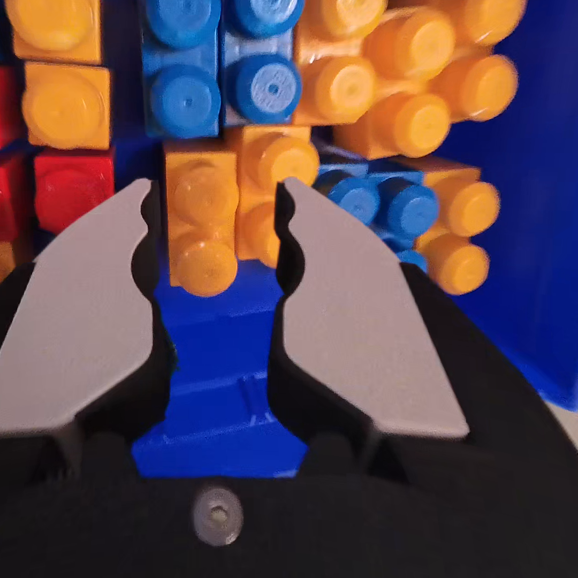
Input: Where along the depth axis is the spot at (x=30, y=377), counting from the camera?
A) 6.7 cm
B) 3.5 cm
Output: A
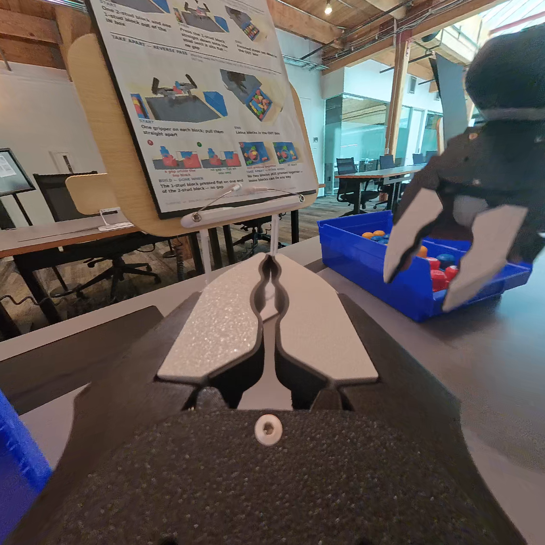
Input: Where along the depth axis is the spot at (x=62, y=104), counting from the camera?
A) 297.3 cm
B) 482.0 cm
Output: B
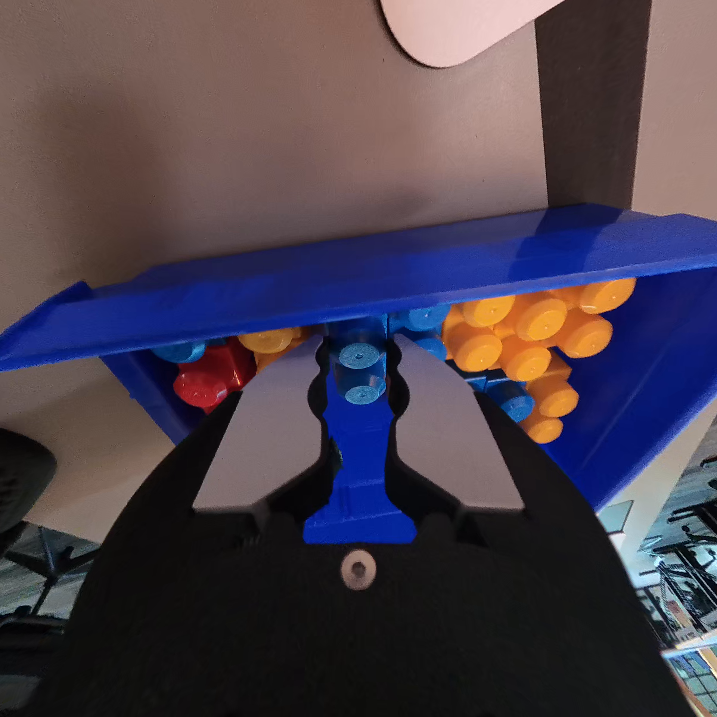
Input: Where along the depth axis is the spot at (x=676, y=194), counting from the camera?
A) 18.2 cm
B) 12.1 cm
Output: A
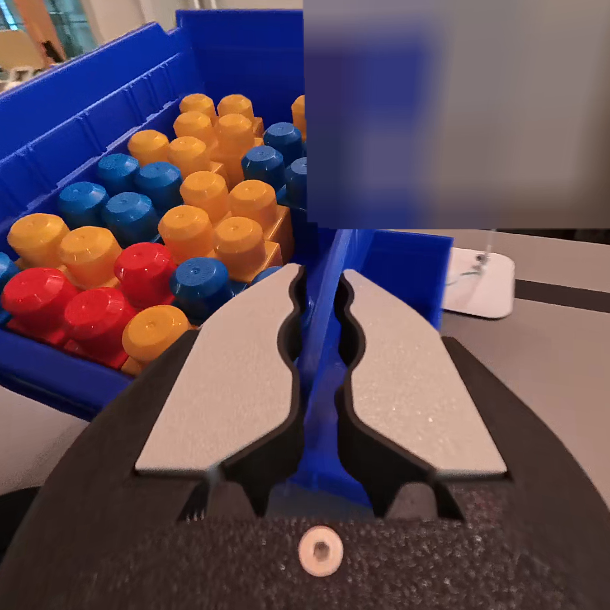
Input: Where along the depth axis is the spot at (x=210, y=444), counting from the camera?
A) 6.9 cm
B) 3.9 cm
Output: A
